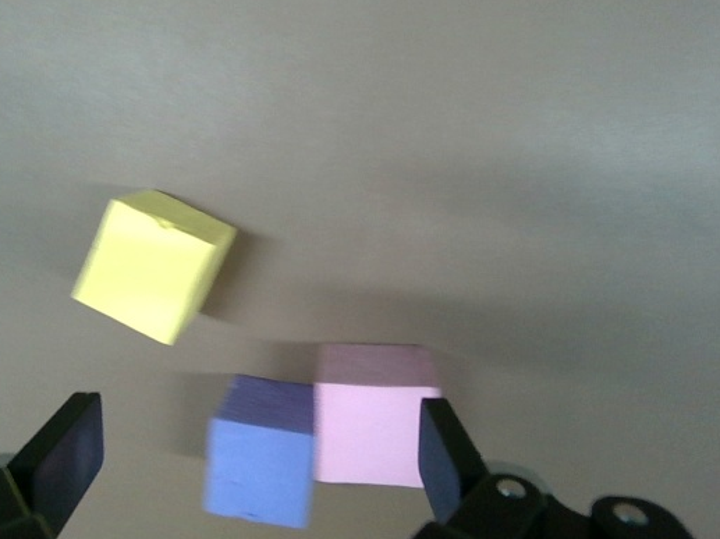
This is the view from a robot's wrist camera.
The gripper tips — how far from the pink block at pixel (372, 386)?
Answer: roughly 5.6 in
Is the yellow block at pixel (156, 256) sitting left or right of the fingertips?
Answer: left
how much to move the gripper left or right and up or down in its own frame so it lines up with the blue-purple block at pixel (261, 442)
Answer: left by 0.4 in, down by 3.0 in
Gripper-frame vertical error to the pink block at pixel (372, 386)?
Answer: down by 1.5 in
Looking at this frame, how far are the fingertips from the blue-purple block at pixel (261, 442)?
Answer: roughly 6.1 in
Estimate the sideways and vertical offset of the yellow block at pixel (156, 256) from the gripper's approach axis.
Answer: left by 2.5 in, up by 1.3 in
